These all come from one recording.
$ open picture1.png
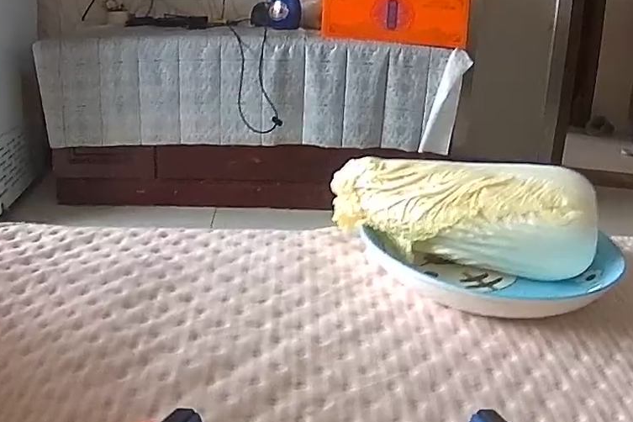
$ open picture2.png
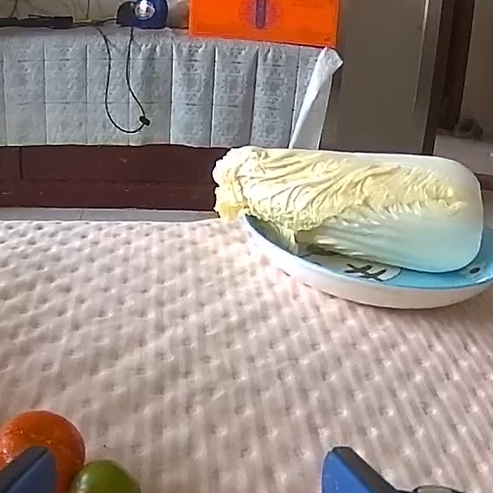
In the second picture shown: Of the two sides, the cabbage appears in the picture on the right.
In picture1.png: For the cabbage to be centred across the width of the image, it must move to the left.
